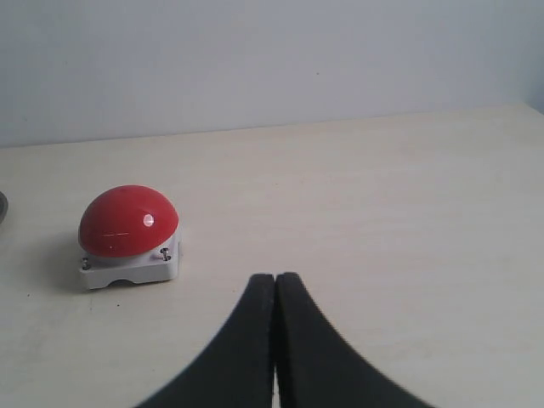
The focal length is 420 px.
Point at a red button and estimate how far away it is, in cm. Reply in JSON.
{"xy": [129, 222], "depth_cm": 36.0}
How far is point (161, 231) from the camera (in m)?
0.377
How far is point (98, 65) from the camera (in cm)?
62.0
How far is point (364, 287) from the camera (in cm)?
38.2
